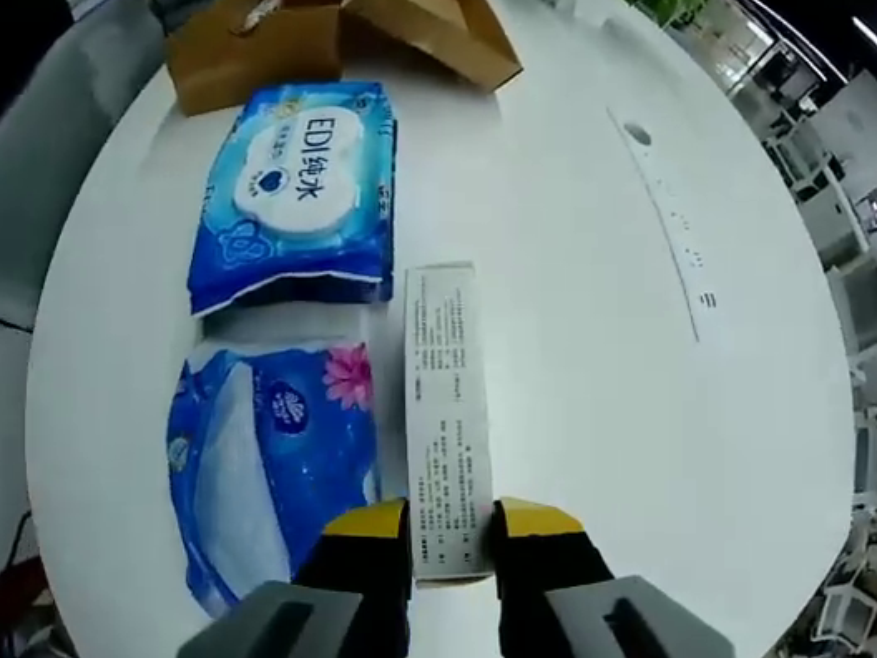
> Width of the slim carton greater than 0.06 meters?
No
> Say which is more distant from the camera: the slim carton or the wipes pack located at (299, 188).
The wipes pack
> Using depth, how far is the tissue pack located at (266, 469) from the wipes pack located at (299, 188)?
About 0.141 meters
